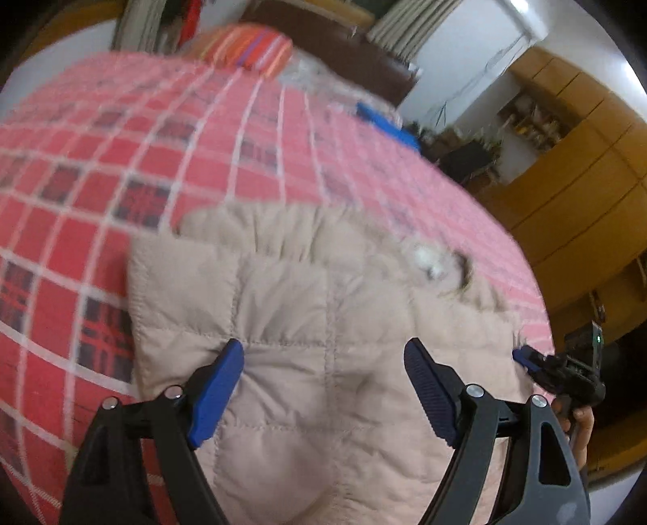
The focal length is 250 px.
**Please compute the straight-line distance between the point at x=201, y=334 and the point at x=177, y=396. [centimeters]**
4 cm.

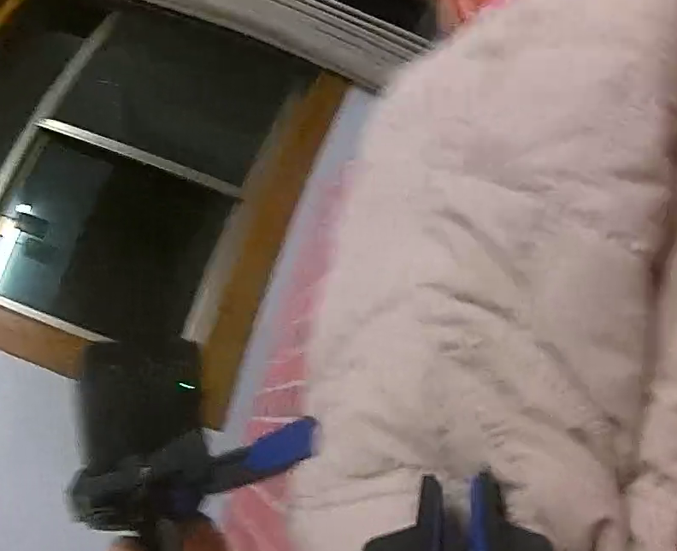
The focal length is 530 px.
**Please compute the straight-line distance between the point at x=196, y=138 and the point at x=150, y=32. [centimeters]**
56 cm.

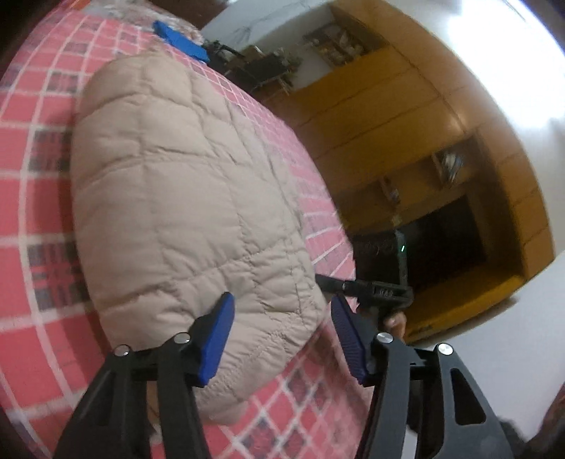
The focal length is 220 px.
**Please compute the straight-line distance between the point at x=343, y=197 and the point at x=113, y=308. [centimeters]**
162 cm.

